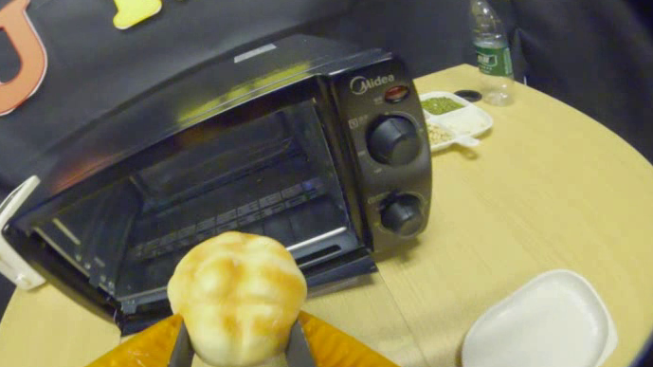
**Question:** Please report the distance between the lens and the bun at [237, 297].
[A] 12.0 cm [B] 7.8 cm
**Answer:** A

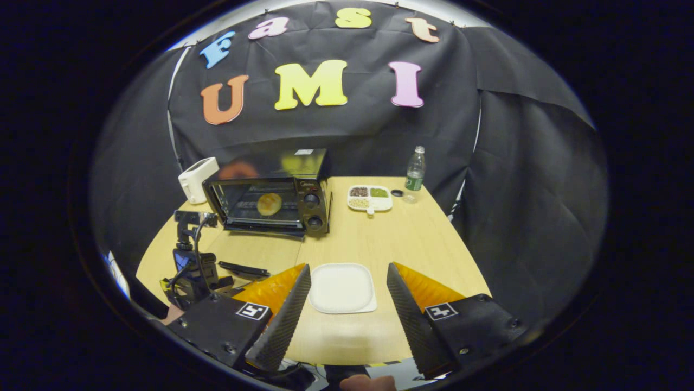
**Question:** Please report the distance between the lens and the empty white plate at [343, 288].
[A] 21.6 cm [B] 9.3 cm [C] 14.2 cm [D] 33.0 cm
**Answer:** D

